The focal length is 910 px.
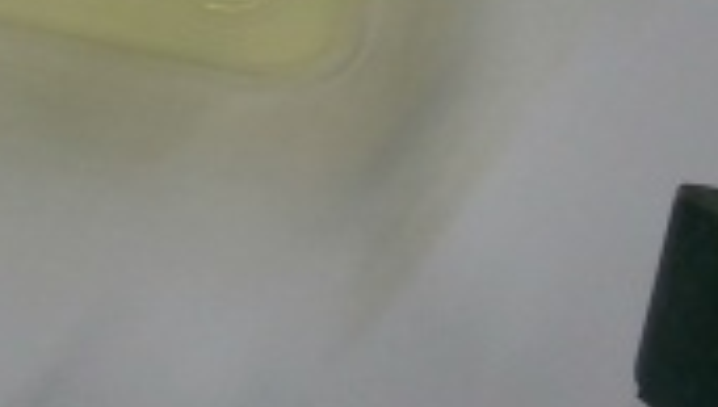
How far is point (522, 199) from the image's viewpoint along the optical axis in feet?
0.530

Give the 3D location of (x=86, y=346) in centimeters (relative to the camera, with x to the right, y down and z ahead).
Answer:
(-4.1, 2.2, 13.3)

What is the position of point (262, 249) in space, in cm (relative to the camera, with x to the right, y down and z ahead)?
(-1.6, 0.7, 14.7)

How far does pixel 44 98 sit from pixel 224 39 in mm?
35

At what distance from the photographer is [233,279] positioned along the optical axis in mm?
144

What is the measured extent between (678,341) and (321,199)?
0.233ft

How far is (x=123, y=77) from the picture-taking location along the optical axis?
0.160 meters

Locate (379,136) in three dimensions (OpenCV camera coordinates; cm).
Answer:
(0.3, -1.2, 16.3)

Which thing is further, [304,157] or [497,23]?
[497,23]

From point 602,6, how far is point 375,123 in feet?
0.177

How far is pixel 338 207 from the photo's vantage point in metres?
0.154

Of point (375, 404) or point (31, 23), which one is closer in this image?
point (375, 404)

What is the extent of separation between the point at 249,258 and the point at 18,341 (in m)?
0.039

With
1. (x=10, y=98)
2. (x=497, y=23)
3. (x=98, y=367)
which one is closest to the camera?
(x=98, y=367)

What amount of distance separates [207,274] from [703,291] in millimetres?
75

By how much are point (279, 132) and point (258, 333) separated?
1.50 inches

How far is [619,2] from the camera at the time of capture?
0.621ft

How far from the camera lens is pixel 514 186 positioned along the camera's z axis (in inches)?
6.40

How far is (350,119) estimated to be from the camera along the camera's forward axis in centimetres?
16.4

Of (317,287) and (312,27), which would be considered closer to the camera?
(317,287)

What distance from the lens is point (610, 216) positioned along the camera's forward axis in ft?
0.535

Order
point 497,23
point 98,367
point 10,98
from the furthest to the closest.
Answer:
1. point 497,23
2. point 10,98
3. point 98,367

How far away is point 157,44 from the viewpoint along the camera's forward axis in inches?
6.52
